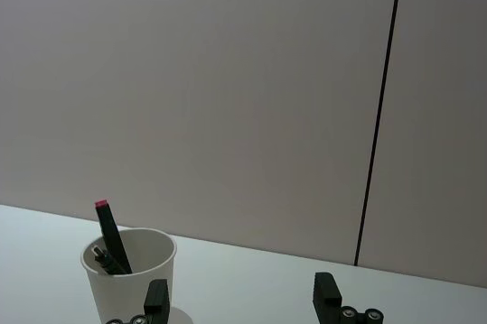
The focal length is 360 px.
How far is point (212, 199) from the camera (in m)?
0.576
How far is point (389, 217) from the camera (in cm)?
50.3
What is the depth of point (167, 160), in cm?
57.4
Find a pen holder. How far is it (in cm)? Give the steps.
Location: (119, 295)
Opposite edges: (90, 287), (173, 259)
Span in the image = √((173 − 90)² + (287 − 259)²) = 88 px
Real span ≈ 7.7 cm
Depth = focal length × real span / span in the image = 360 × 7.7 / 88 = 31.5 cm
